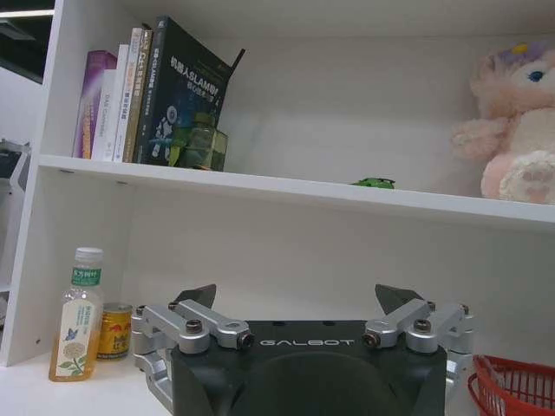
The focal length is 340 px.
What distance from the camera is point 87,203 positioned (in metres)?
0.65

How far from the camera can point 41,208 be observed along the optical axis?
22.20 inches

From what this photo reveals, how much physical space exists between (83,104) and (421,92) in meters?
0.61

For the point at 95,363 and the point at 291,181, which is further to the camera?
the point at 95,363

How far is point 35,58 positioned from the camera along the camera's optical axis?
240.07 inches

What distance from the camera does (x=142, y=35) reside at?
0.57 m

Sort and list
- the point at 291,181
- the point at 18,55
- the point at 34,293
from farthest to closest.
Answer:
the point at 18,55 → the point at 34,293 → the point at 291,181

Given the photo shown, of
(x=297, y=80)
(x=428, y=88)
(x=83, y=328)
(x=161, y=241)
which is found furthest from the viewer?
(x=161, y=241)

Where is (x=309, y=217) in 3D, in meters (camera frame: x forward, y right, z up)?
(0.667, 0.062, -0.012)

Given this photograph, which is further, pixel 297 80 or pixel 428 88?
pixel 297 80

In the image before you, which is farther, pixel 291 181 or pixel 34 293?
pixel 34 293

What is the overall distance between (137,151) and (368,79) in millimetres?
443

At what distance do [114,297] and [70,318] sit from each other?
238 mm

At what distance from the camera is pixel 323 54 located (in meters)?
0.68

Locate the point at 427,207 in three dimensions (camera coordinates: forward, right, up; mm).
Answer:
(391, 172, 5)

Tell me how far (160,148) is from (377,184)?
1.197 feet

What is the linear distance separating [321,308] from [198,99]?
0.47 meters

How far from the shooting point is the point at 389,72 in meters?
0.64

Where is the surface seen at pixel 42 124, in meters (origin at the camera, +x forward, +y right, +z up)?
(0.554, -0.381, 0.142)

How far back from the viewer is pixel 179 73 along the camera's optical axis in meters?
0.61

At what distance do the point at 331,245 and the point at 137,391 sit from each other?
404 mm

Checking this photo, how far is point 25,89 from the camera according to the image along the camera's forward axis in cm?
348.0

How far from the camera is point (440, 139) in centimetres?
61.0
